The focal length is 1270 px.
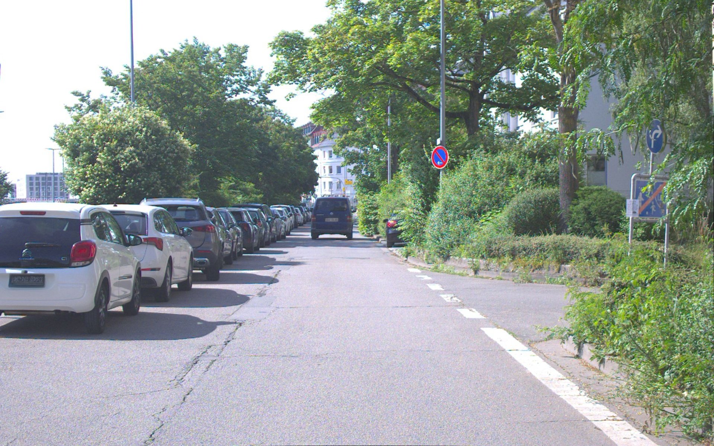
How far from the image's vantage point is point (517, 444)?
8.07 metres

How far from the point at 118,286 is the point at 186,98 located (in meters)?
36.4

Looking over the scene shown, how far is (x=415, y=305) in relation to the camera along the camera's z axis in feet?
63.1

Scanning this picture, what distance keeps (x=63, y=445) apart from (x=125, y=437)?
412 mm

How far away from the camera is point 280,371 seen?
11.5 meters

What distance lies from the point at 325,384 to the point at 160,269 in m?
8.55

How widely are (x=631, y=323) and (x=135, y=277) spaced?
7.05 m

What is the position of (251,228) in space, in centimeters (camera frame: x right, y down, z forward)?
(-299, 27, 3677)

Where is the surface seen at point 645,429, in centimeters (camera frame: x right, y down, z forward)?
(198, 143, 868)

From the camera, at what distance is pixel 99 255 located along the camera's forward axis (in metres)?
14.1

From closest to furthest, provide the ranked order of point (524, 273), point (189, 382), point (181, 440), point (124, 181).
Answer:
point (181, 440), point (189, 382), point (524, 273), point (124, 181)

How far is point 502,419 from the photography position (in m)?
8.93

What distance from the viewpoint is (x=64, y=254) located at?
1420 centimetres

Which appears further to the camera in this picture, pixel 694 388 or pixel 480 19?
pixel 480 19

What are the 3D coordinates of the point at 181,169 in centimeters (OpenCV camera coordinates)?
(-451, -127, 3320)

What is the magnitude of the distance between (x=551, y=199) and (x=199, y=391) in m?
18.2

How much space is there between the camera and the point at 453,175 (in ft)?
110

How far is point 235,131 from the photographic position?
54766 millimetres

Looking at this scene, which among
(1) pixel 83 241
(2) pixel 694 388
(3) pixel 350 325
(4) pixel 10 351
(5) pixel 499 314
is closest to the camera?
(2) pixel 694 388

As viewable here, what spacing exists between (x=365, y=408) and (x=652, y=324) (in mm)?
2624

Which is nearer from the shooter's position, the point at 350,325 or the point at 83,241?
the point at 83,241

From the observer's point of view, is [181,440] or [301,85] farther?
[301,85]

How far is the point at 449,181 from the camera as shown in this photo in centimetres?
3407
